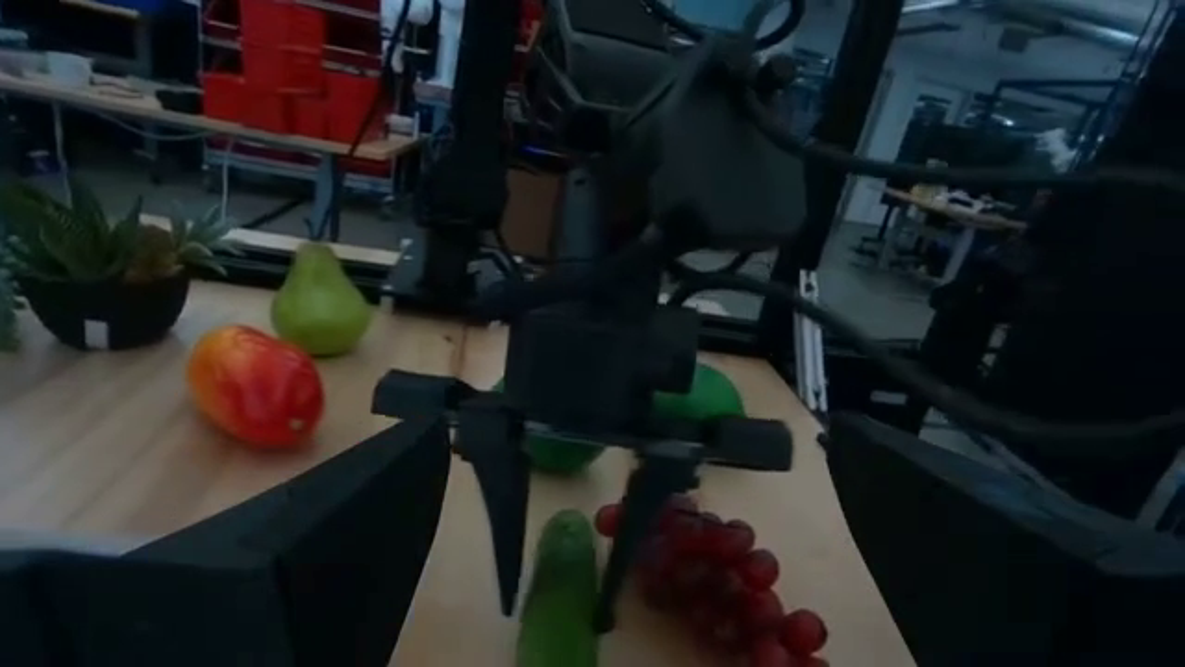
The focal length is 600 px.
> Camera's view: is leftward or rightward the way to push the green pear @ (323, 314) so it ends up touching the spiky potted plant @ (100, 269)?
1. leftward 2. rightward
1
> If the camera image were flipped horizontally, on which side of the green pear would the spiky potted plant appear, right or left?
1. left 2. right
2
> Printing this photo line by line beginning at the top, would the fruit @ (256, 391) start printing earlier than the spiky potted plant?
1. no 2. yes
1
